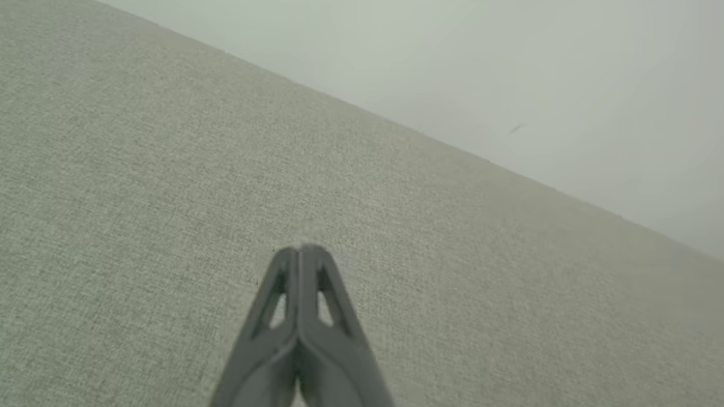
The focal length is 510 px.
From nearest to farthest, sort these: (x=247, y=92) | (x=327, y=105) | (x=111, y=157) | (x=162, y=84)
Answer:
1. (x=111, y=157)
2. (x=162, y=84)
3. (x=247, y=92)
4. (x=327, y=105)

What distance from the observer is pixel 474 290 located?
0.296 metres

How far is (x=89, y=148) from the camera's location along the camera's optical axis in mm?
250

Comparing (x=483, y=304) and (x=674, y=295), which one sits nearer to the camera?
(x=483, y=304)

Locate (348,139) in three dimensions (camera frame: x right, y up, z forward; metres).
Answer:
(-0.011, 0.049, 0.392)

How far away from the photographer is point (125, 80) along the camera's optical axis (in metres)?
0.323

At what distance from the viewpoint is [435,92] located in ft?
2.146

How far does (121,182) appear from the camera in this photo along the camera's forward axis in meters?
0.240

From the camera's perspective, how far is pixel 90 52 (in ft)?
1.104

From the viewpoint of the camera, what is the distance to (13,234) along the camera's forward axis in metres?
0.190

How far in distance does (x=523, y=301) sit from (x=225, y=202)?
0.184 metres

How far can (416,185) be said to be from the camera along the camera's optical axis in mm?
372

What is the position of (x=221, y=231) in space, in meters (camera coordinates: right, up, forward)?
(-0.070, -0.014, 0.243)

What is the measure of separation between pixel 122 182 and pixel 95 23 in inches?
8.64

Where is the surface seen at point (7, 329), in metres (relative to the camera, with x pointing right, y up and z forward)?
(-0.128, -0.045, 0.162)

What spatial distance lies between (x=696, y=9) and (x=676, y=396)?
0.480 metres

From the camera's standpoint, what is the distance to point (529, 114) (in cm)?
67.1

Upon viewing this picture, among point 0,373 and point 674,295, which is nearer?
point 0,373

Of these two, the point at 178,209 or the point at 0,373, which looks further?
the point at 178,209

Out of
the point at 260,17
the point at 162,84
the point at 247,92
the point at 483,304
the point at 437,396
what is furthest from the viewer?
the point at 260,17

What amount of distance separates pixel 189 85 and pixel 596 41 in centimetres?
48.5

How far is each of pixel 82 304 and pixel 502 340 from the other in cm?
20.8

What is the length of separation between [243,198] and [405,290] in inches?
3.93
